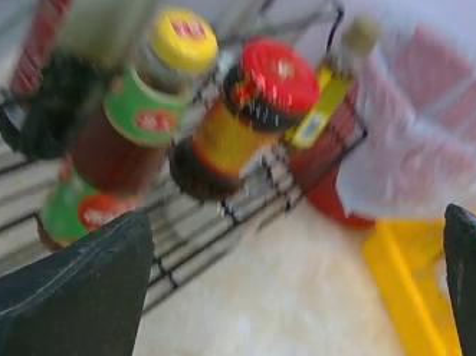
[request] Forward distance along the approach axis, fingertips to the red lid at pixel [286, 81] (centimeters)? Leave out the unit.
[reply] 21.2
